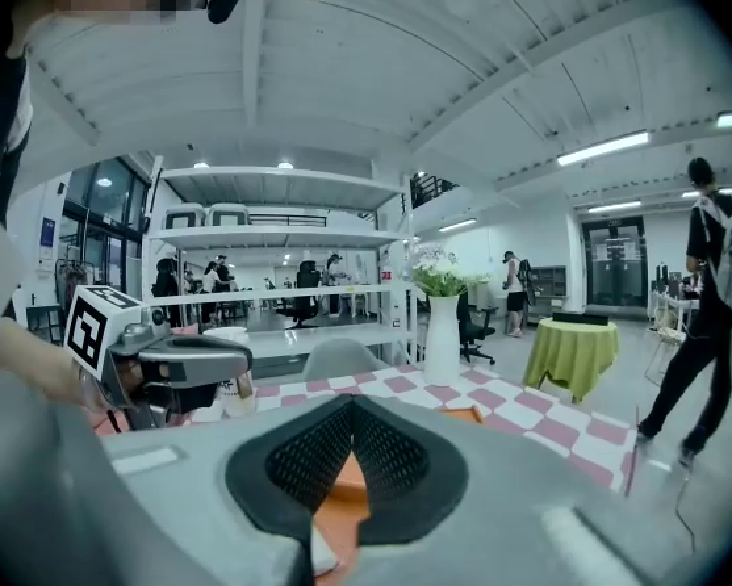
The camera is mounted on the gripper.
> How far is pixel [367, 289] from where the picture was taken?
4.9 ft
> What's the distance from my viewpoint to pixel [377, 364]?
2.8 ft
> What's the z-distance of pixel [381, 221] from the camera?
7.0 ft
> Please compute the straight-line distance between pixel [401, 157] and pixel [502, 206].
10.7 ft
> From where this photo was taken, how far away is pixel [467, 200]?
13.7 ft
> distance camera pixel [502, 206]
13.1 ft
